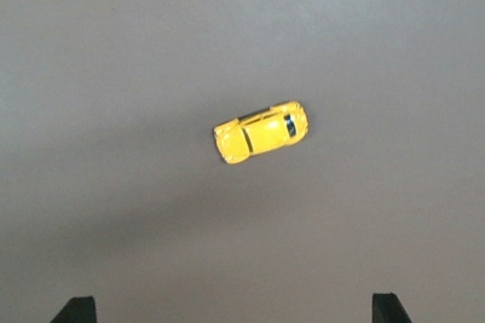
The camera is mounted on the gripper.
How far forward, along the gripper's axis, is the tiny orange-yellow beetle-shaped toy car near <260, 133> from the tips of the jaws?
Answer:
I'd say 0.37 metres.
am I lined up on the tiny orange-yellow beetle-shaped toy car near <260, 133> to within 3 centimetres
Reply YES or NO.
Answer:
YES
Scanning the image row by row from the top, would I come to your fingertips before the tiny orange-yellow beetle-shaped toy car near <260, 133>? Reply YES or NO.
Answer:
NO.
